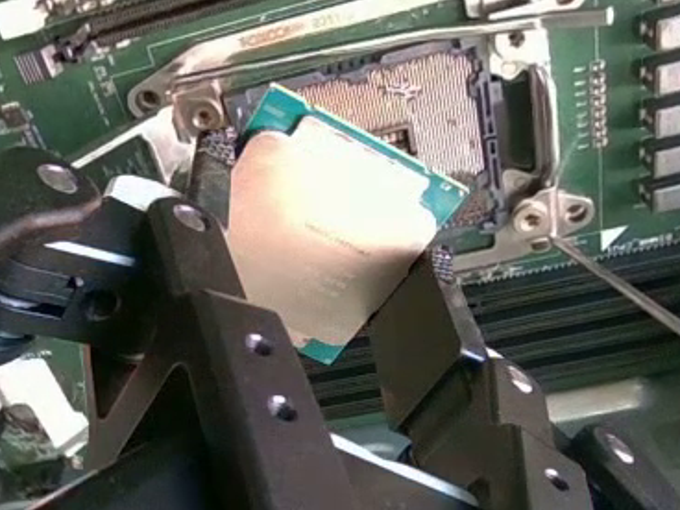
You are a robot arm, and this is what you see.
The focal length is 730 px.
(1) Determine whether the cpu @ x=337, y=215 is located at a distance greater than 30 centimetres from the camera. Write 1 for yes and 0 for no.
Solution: 0
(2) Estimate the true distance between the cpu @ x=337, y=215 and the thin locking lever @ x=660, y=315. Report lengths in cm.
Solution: about 7.5 centimetres
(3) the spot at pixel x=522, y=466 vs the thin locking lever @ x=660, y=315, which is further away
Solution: the thin locking lever @ x=660, y=315
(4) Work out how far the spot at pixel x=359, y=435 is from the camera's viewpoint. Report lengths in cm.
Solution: about 23.1 centimetres
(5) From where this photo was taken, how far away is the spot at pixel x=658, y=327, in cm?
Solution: about 21.4 centimetres
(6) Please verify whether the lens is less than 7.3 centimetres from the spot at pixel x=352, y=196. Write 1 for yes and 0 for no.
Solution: 0
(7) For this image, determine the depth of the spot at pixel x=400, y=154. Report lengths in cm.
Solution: about 14.5 centimetres
